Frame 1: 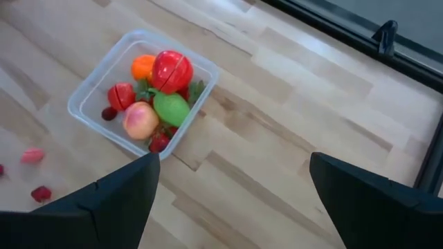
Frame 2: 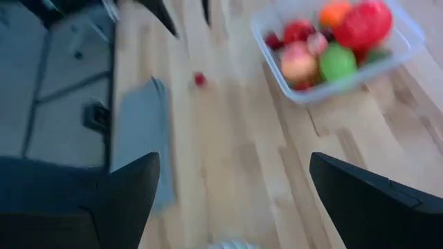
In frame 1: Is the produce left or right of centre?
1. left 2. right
1. left
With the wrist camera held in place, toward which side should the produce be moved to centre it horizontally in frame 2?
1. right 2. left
2. left
